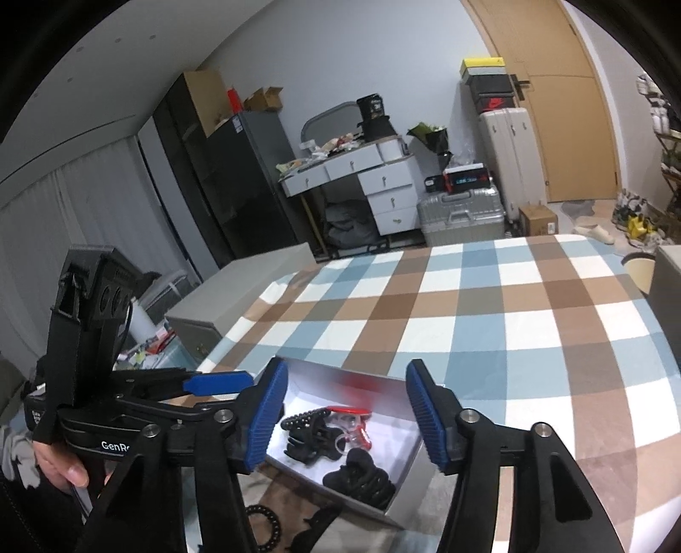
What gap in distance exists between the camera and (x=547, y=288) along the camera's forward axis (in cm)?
27.8

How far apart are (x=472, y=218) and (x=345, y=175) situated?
86.4 centimetres

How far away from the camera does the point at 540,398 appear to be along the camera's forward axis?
172 millimetres

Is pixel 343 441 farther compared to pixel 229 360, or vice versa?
pixel 229 360

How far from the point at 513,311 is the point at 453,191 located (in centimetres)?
115.8

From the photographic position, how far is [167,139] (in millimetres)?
1986

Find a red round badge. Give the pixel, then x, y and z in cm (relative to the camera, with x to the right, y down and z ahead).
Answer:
[349, 411], at (0.1, 9.9, 21.1)

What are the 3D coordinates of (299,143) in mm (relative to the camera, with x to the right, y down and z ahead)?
(-438, -1356, 2040)

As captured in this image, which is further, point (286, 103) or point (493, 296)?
point (286, 103)

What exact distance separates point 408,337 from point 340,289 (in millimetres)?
214

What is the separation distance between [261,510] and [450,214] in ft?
4.66

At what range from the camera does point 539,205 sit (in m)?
1.14

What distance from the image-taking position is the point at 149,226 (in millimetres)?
2566

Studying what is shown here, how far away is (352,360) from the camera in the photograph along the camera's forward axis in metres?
0.32

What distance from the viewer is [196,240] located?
2.67 m

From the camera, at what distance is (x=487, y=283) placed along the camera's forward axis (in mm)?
343

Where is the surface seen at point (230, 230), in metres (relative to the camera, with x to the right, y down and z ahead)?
(-1.188, -0.654, 2.403)

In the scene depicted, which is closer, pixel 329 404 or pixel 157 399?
pixel 157 399
